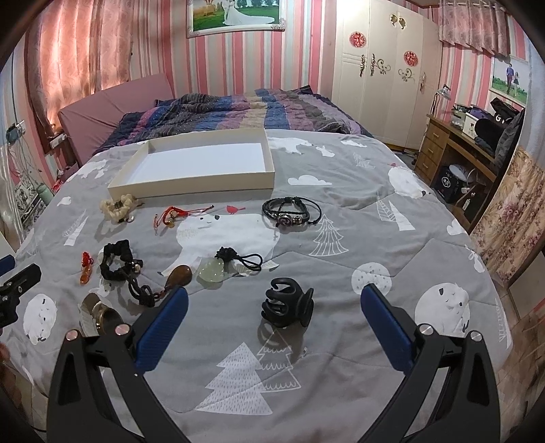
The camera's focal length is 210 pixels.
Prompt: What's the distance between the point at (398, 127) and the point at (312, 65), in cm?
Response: 145.9 cm

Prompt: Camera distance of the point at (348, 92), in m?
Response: 2.032 m

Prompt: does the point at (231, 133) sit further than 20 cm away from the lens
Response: yes

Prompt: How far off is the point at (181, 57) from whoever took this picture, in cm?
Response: 207.6 cm

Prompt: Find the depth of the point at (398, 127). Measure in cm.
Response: 227.2 cm

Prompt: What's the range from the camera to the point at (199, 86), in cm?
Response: 243.2 cm

